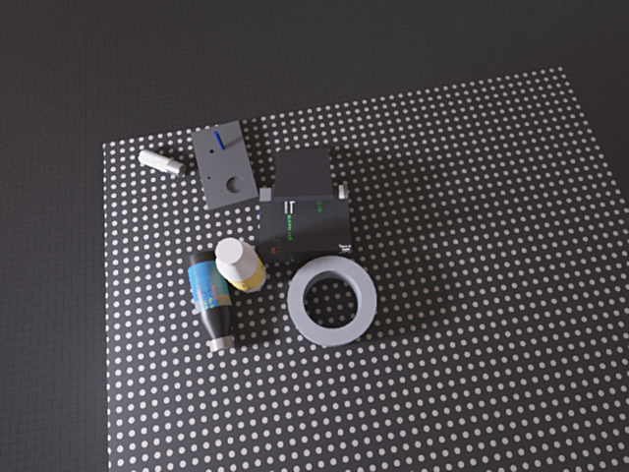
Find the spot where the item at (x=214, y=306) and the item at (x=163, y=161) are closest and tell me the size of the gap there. Approximately 142 mm.
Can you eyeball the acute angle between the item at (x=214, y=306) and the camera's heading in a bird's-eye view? Approximately 14 deg.
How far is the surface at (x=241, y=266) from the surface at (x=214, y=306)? Approximately 86 mm.
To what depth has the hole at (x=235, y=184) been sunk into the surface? Approximately 6 mm.
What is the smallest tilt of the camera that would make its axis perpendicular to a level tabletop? Approximately 18 deg.
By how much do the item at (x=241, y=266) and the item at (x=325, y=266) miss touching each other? Approximately 43 mm.
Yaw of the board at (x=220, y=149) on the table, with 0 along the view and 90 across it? Approximately 13 deg.
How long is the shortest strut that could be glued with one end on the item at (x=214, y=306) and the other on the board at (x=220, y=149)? Approximately 70 mm.
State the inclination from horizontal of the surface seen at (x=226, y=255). Approximately 0 deg.
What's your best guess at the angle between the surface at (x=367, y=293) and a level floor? Approximately 1 deg.
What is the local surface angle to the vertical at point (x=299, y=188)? Approximately 57 deg.
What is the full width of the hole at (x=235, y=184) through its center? Approximately 28 mm.
